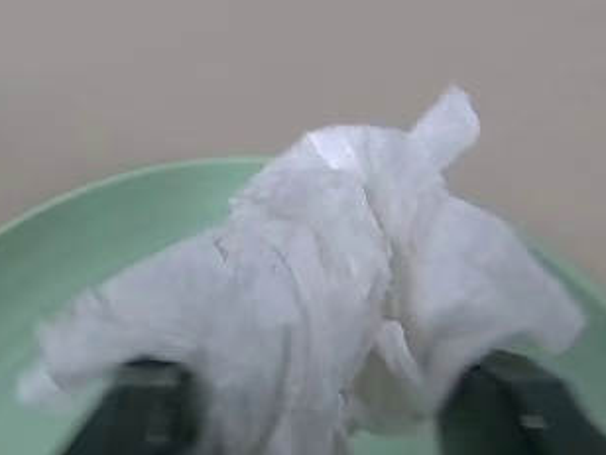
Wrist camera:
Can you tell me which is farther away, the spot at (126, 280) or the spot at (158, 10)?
My answer is the spot at (158, 10).
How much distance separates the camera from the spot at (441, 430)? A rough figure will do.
Looks like 9 centimeters.
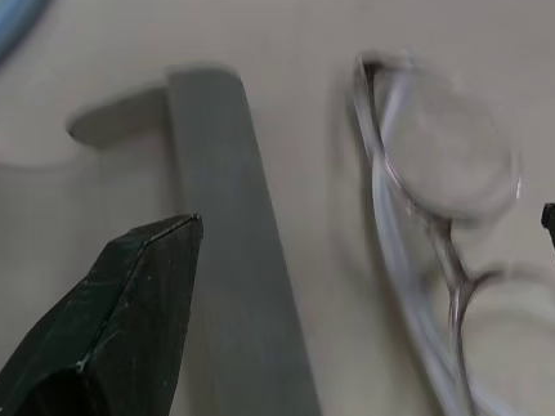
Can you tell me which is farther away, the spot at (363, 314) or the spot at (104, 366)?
My answer is the spot at (363, 314).
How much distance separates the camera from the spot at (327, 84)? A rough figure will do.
Looks like 17 centimeters.
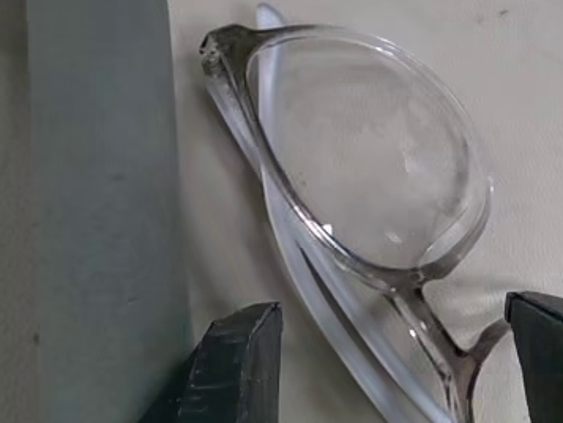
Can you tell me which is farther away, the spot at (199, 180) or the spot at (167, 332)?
My answer is the spot at (199, 180).
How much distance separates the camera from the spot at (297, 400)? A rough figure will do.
Looks like 11 centimeters.
